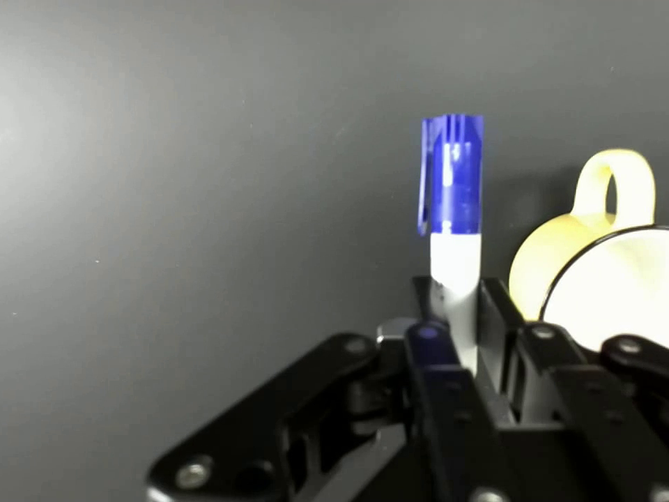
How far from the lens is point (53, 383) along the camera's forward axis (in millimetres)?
367

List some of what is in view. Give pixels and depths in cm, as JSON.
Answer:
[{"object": "marker", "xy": [456, 202], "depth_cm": 15.5}]

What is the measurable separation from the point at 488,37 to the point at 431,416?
25.9 cm

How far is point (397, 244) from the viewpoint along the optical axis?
0.32 metres

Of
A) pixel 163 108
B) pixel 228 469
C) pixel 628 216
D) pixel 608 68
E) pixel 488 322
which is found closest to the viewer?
pixel 228 469

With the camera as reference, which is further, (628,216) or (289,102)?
(289,102)

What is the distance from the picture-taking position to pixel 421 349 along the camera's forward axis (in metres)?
0.12

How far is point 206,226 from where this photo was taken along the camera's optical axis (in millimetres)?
330

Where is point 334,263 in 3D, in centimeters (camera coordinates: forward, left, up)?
(32.7, 0.0, -0.8)

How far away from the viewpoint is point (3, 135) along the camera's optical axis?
0.33 m

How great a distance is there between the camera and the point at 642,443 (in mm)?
79

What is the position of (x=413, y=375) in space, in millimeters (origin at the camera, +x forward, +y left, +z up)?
(107, -17, -26)

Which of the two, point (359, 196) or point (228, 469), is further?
point (359, 196)

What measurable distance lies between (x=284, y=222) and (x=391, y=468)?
247 mm

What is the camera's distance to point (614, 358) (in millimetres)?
113

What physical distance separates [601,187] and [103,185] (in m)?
0.30

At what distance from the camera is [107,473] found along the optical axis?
0.38m

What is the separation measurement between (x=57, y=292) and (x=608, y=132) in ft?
1.19
